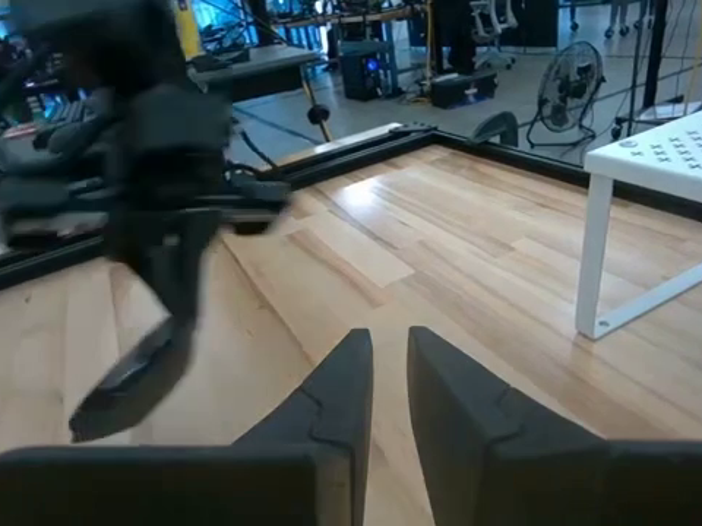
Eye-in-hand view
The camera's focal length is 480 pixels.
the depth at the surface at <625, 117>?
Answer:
I'd say 313.4 centimeters.
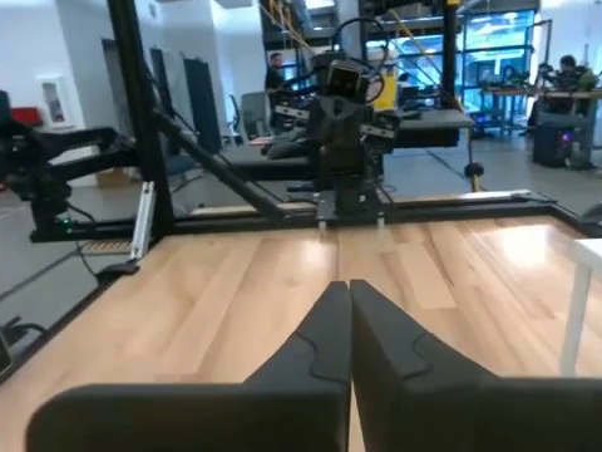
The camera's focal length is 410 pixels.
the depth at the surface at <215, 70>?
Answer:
I'd say 518.0 centimeters.
